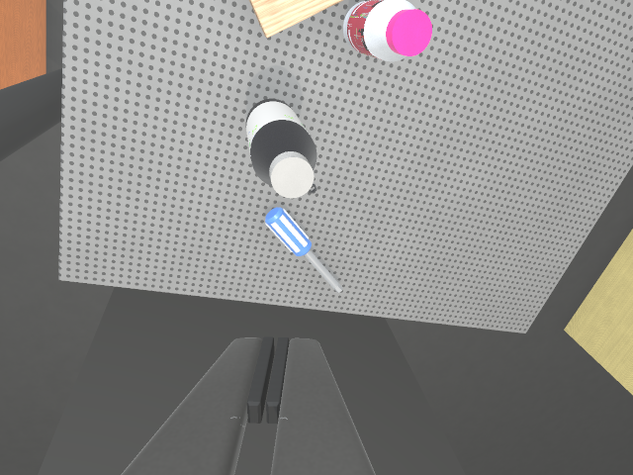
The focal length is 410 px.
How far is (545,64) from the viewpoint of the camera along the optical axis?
17.26 inches

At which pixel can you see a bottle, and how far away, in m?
(281, 147), 0.295 m

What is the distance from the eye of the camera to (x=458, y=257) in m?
0.542

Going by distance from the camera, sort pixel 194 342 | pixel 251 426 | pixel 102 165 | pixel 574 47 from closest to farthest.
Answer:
pixel 102 165
pixel 574 47
pixel 251 426
pixel 194 342

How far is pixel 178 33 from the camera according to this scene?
36.2 cm

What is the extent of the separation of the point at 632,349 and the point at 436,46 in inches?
77.27

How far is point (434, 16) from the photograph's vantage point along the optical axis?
394mm

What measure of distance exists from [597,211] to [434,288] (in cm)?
24.0

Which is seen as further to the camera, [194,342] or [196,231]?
[194,342]

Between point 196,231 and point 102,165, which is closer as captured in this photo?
point 102,165

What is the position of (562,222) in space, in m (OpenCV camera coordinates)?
(0.328, -0.020, 0.547)

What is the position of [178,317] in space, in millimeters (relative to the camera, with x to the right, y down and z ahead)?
(-295, 171, 882)

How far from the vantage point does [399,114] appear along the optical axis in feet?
1.424

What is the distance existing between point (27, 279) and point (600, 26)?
1.681 meters

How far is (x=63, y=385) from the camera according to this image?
1674mm

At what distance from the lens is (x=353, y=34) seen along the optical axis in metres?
0.354

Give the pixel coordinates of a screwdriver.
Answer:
(297, 241)

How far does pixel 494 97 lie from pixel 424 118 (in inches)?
3.14

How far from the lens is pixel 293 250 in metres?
0.465
